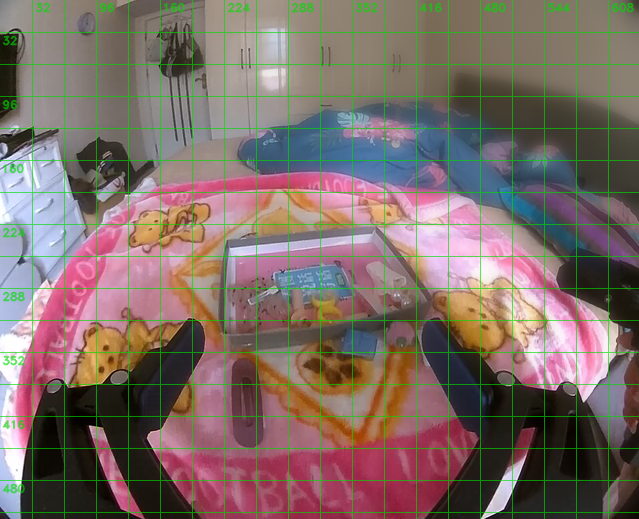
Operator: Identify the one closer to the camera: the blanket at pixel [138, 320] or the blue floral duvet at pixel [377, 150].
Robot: the blanket
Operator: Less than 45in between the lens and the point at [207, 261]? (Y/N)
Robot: Y
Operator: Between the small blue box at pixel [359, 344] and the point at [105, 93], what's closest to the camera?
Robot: the small blue box at pixel [359, 344]
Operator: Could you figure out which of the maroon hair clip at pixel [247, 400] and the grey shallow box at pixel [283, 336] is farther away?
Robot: the grey shallow box
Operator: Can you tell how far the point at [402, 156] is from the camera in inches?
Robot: 28.6in
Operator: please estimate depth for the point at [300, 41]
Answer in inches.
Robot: 78.7in
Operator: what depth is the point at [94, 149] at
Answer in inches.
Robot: 56.5in
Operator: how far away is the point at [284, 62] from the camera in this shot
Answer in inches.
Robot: 83.1in
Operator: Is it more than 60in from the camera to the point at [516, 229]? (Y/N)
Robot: N
